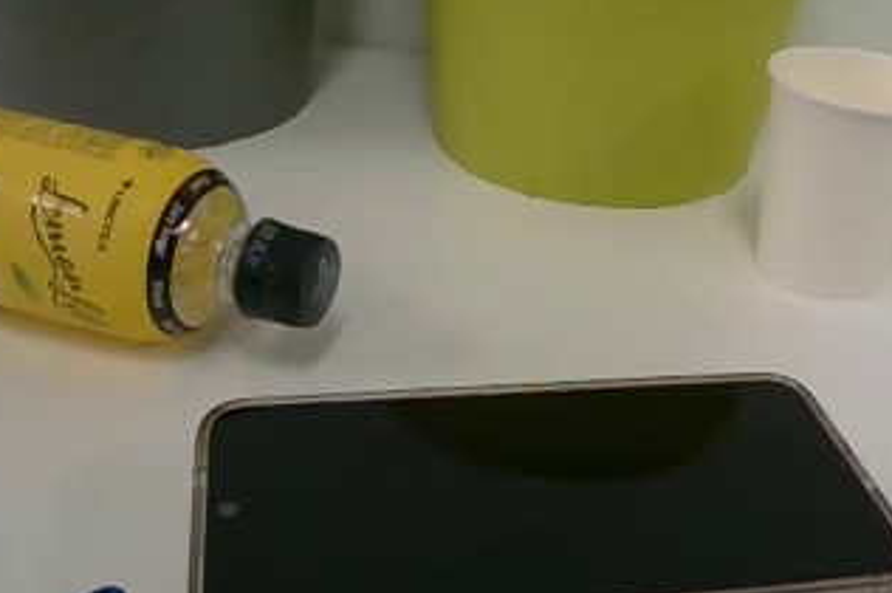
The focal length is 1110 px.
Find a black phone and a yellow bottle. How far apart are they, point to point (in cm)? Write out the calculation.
Black phone: at (292, 532), depth ~ 24.3 cm
Yellow bottle: at (66, 224), depth ~ 33.0 cm
Difference across the image ~ 11.3 cm
Depth difference = 33.0 - 24.3 = 8.7 cm
Total distance = sqrt(difference across the image**2 + depth difference**2) = sqrt(11.3**2 + 8.7**2) = 14.3 cm
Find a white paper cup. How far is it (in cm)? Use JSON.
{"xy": [848, 156], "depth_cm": 39.5}
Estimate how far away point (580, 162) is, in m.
0.476
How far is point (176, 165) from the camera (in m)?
0.341
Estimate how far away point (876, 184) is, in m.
0.401
